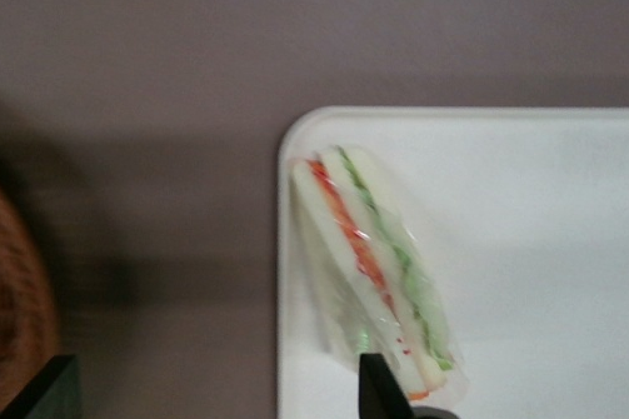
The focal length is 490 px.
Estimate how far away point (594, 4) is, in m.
0.29
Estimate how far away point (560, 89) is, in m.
0.30
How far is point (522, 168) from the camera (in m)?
0.31
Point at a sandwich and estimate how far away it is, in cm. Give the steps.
Position in the image: (380, 304)
Edges: (333, 148), (407, 394)
Apparent size = sqrt((407 - 333)**2 + (394 - 148)**2) = 257 px
Physical size ~ 16.3 cm
Depth = focal length * physical size / apparent size = 490 * 16.3 / 257 = 31.1 cm
